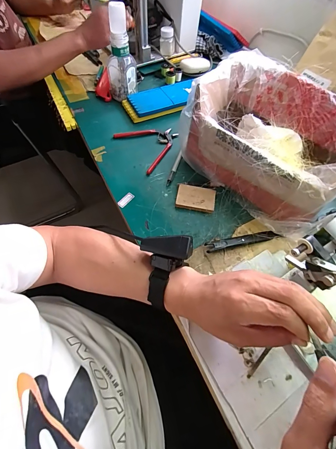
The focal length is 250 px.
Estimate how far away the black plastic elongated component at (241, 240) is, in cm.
43.9
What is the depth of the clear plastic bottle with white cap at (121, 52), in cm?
57.8
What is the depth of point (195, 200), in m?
0.475
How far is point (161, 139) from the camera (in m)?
0.557
